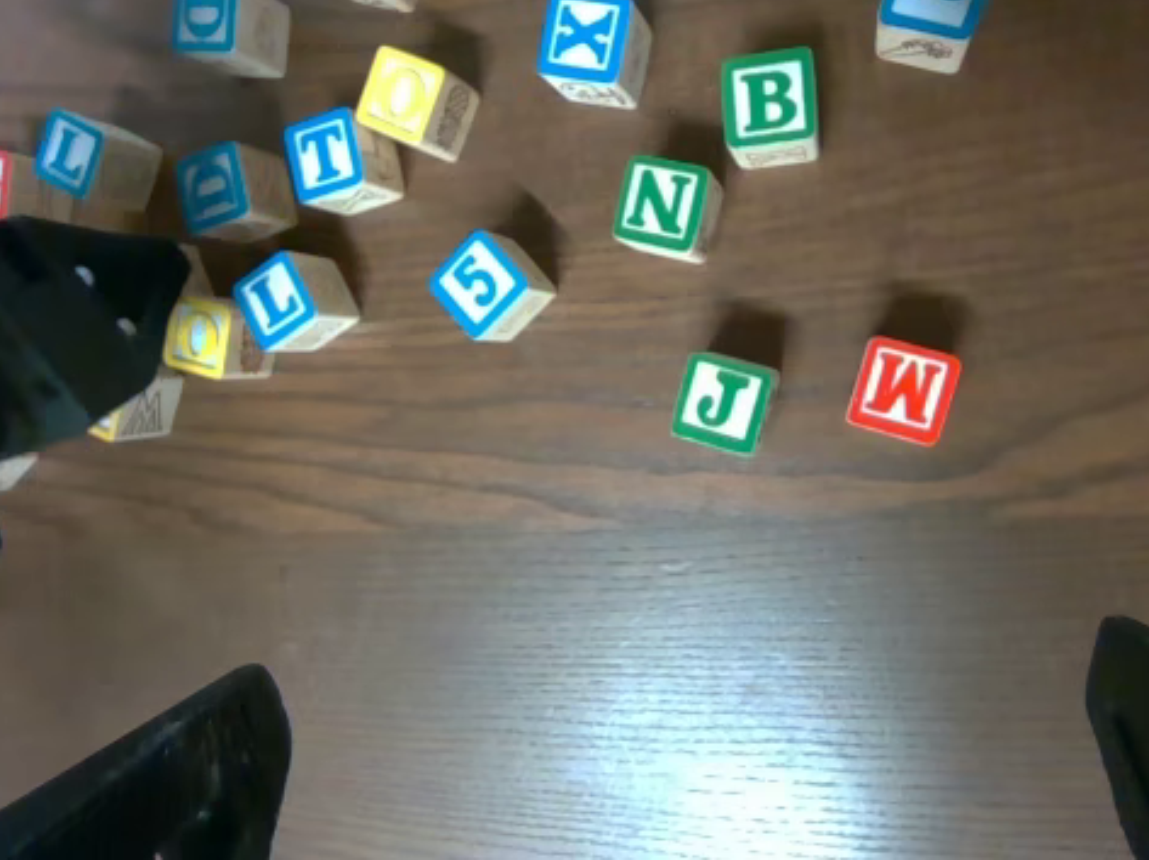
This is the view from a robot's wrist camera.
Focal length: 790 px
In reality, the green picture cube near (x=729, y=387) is thirty-one millimetres wide.
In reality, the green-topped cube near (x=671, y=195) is thirty-five millimetres wide.
